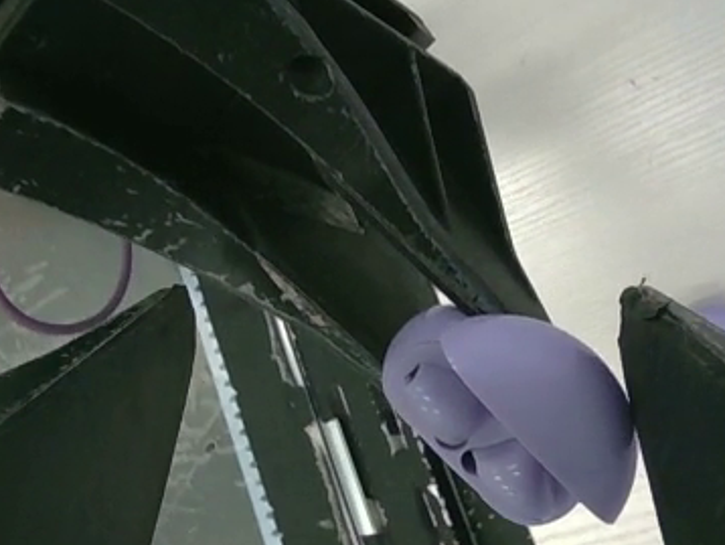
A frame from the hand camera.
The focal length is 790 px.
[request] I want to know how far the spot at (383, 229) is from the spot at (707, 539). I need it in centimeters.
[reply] 8.1cm
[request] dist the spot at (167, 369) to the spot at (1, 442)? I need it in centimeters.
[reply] 5.3cm
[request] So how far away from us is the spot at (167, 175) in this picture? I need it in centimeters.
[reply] 16.1cm
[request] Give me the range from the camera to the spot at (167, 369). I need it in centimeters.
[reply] 13.8cm
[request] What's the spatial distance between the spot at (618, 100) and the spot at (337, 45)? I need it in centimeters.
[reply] 27.3cm
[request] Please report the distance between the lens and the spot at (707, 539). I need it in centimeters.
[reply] 10.6cm
